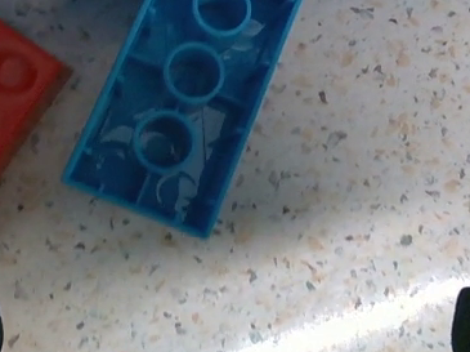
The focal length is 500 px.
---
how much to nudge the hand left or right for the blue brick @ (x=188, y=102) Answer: That's 0.8 centimetres left.
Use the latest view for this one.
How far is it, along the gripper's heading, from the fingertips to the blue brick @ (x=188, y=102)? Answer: 2.9 centimetres in the pointing direction.
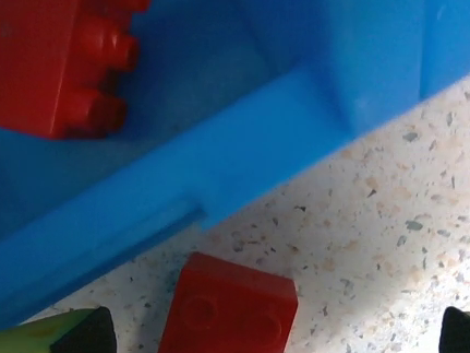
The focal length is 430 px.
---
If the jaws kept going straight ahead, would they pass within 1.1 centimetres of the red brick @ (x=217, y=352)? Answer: No.
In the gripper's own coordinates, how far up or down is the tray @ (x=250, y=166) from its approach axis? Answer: I'd say 4.0 centimetres up.
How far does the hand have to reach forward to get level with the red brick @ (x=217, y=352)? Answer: It's 0.9 centimetres.
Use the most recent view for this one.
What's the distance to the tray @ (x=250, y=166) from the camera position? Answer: Close to 7.5 centimetres.
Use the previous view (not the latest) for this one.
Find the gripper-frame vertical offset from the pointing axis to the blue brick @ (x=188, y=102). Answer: 3.1 centimetres up in the tool frame.
